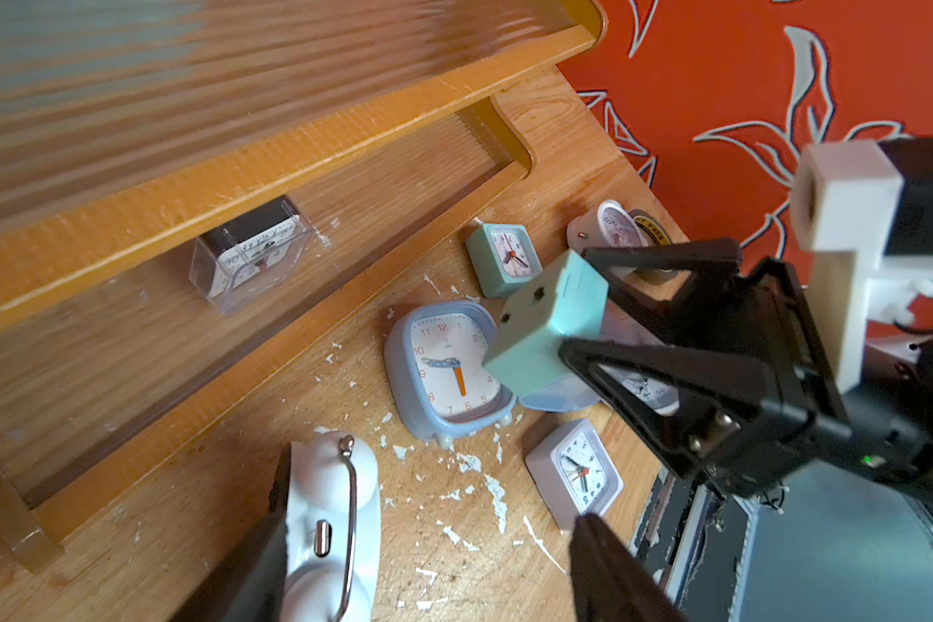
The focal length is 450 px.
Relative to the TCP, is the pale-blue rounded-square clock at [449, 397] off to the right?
yep
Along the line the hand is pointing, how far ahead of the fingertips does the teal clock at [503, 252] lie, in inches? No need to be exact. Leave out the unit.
13
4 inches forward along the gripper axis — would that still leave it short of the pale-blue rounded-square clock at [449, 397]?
yep
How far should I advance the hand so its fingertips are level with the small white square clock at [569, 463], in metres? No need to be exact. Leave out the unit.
0.19
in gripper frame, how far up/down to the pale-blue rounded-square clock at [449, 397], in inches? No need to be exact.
5 down
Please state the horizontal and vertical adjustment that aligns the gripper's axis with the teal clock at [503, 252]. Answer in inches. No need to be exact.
3 to the right and 3 down
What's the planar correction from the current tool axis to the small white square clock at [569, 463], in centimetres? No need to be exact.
12 to the right and 19 down
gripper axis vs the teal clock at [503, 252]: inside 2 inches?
nope
